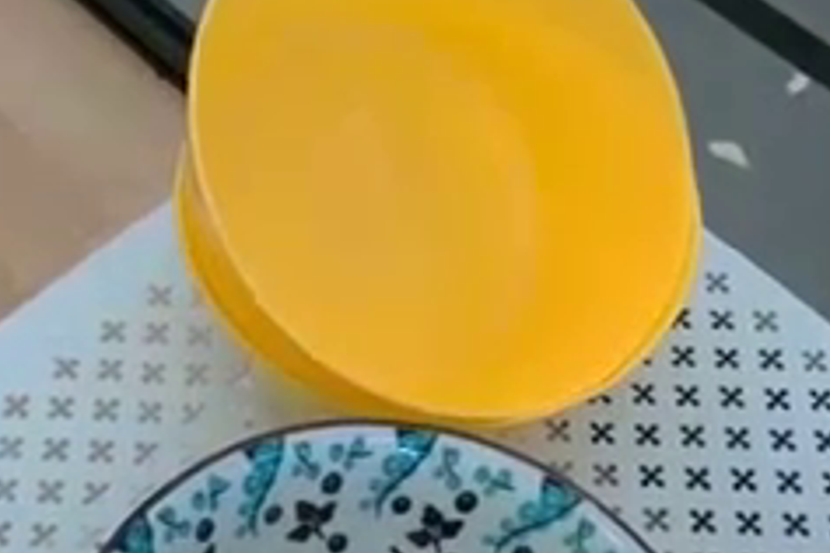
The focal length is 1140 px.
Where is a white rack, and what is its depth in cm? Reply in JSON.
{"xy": [817, 505], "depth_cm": 27.5}
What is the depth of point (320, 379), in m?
0.235
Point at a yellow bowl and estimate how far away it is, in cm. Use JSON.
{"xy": [439, 134], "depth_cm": 29.0}
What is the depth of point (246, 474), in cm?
20.9
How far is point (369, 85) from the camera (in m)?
0.282
